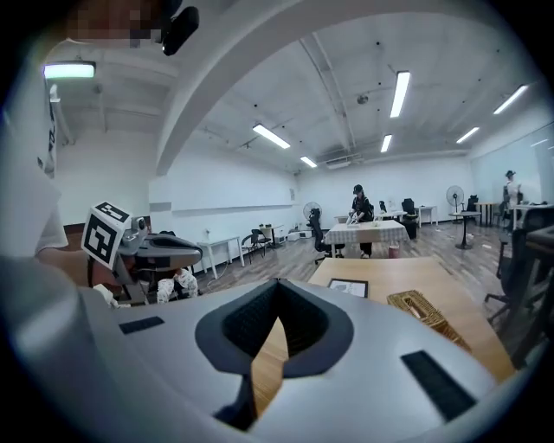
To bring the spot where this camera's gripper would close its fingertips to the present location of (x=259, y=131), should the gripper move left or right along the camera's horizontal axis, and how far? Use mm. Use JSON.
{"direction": "left", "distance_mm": 411}

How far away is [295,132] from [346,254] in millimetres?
3868

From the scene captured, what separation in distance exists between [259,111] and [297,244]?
441.0 cm

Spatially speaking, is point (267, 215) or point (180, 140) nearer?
point (180, 140)

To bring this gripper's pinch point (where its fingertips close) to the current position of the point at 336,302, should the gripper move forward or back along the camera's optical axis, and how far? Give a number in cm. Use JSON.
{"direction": "back", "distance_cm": 4.2}

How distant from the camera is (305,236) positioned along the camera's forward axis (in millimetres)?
5859

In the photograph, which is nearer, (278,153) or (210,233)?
(210,233)

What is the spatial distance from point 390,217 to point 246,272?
16.961 ft

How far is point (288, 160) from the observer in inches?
224.72

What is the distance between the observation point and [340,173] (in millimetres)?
5764

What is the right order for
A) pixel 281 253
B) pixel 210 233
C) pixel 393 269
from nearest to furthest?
pixel 393 269
pixel 210 233
pixel 281 253

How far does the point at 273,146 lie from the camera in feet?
14.11

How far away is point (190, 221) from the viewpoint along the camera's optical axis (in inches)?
110.75

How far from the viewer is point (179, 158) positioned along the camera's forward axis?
8.336 ft

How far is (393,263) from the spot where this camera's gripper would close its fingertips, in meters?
1.04

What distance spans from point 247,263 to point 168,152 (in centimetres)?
309.6

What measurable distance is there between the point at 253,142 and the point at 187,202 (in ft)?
8.76

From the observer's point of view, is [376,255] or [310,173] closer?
[376,255]

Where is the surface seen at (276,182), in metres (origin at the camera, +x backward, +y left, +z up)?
(-5.684, 0.084, 1.577)

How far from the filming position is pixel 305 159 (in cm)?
440.8

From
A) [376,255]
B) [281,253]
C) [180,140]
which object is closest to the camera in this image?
[180,140]

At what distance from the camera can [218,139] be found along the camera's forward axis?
317.2 cm

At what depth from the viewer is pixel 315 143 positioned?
14.517 ft

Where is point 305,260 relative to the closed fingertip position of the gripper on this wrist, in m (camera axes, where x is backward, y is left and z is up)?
(-3.146, -0.696, -1.045)

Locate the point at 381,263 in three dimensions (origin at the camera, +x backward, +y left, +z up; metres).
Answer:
(-0.762, -0.732, -0.327)

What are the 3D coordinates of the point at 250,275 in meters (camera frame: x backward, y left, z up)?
(-2.744, 0.621, -1.296)

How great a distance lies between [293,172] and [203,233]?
5563mm
